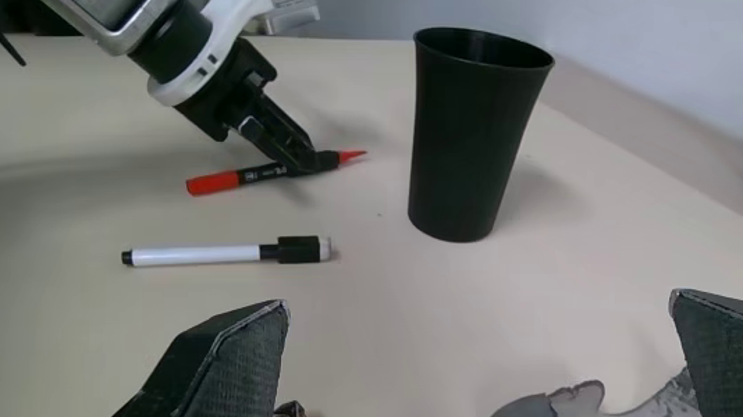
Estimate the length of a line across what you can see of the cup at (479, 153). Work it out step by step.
Actual span ~ 13.0 cm
Edges: (477, 240), (484, 32)
Span in pixels = sqrt((484 - 477)**2 + (240 - 32)**2) = 208 px
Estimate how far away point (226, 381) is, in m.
0.073
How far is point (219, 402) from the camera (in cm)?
7.1
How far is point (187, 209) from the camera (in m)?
0.344
